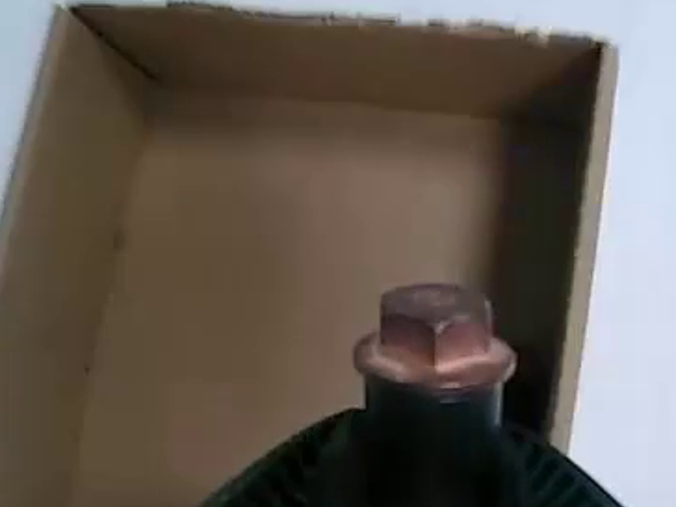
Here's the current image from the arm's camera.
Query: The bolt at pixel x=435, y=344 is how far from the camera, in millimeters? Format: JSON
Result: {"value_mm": 111}
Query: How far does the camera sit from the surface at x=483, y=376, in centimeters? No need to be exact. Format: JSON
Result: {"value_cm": 11}
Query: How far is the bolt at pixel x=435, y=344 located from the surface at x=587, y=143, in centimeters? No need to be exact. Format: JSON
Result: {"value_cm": 12}
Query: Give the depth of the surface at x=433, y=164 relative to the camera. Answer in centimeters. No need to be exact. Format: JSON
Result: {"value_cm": 26}
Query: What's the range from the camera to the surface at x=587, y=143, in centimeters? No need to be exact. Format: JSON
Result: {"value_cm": 22}
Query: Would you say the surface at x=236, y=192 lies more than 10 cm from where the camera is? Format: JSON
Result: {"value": true}
